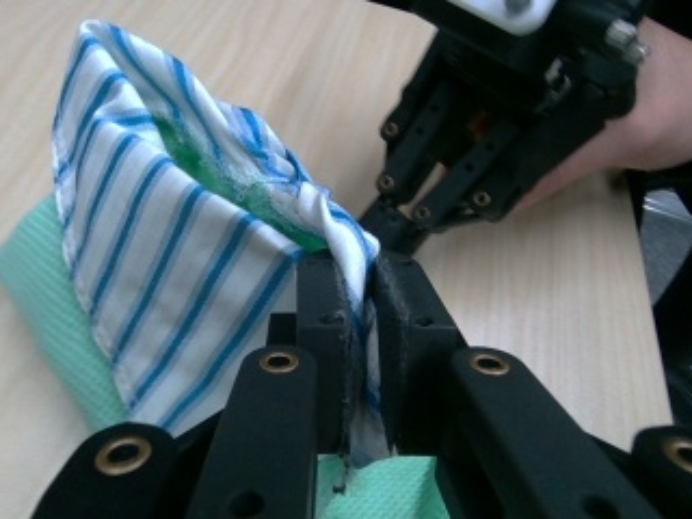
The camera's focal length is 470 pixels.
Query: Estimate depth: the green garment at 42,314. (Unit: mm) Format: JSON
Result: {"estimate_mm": 165}
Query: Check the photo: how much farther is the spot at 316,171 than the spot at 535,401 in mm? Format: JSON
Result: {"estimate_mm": 190}
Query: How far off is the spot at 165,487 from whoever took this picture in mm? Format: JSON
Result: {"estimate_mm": 51}
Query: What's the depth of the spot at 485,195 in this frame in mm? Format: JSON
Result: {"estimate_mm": 172}
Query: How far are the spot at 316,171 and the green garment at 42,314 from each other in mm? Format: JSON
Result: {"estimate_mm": 147}
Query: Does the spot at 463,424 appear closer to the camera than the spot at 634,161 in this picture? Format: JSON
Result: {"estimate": true}
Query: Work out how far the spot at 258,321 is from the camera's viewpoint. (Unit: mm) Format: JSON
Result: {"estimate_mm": 109}
